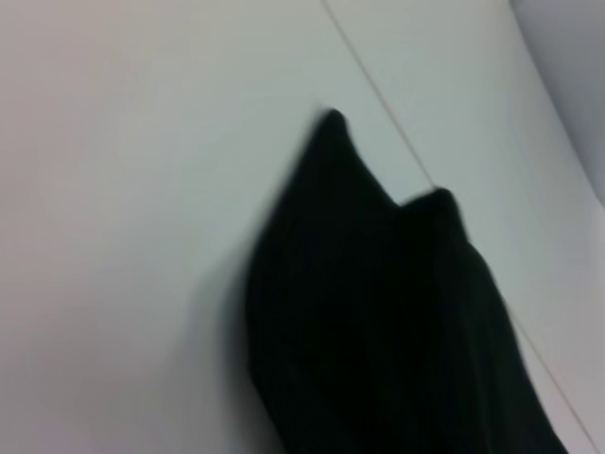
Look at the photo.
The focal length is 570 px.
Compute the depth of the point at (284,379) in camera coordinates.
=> From where the picture was taken, the point at (284,379) is about 8.0 inches away.
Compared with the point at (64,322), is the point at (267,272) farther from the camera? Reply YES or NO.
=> YES
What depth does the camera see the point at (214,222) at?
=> From the viewpoint of this photo, the point at (214,222) is 8.0 inches away.
